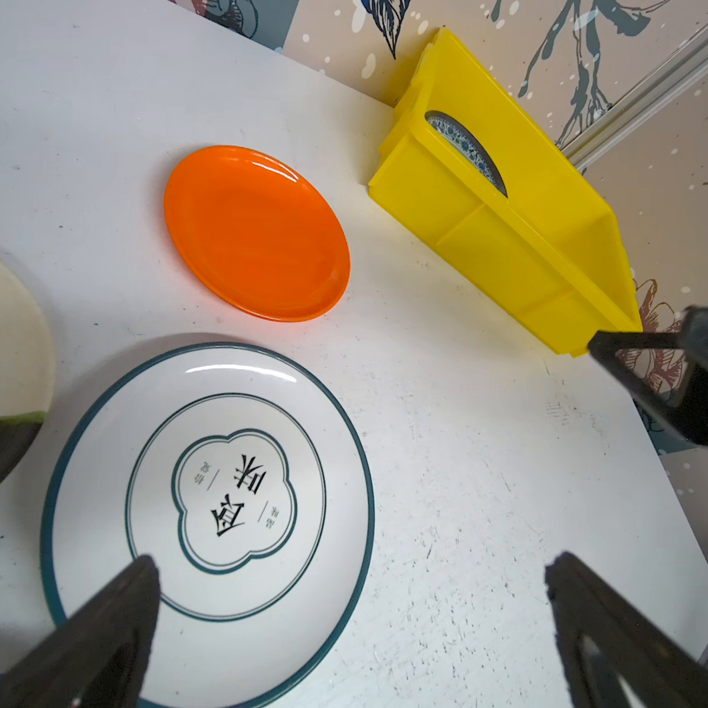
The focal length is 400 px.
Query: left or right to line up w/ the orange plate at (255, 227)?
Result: left
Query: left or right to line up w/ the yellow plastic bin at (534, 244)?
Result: right
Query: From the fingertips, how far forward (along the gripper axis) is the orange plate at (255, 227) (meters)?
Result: 0.268 m
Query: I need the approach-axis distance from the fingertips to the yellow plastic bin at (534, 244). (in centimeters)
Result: 34.8 cm
